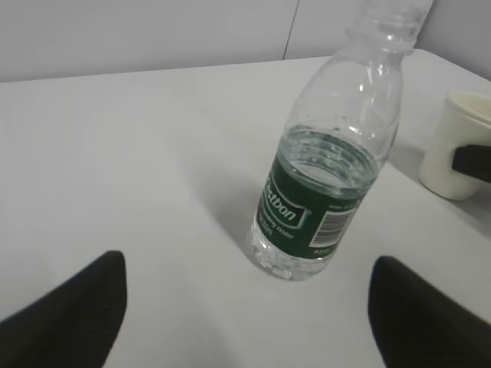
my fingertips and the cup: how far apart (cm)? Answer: 28.7 cm
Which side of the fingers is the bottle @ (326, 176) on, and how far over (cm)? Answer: Right: 4.0 cm
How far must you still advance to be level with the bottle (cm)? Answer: 8.6 cm
